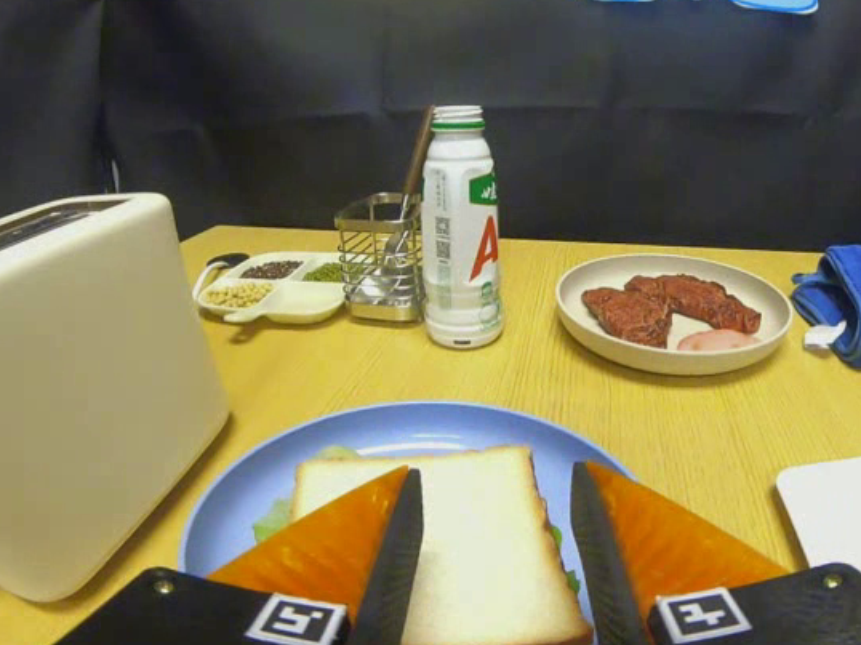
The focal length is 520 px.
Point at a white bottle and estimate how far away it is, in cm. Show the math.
Pixel: (460, 183)
Edge pixels: (421, 227), (498, 226)
Span in the image = sqrt((498 - 421)^2 + (227 - 226)^2) = 77 px
Actual span: about 5.7 cm
Distance from the camera = focal length * actual span / span in the image = 520 * 5.7 / 77 = 38.5 cm
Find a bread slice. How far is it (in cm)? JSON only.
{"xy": [495, 615], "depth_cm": 11.2}
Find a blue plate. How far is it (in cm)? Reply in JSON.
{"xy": [416, 426], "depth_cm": 29.6}
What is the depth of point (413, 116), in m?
0.68
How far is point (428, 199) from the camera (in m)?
0.38
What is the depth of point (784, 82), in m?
0.61
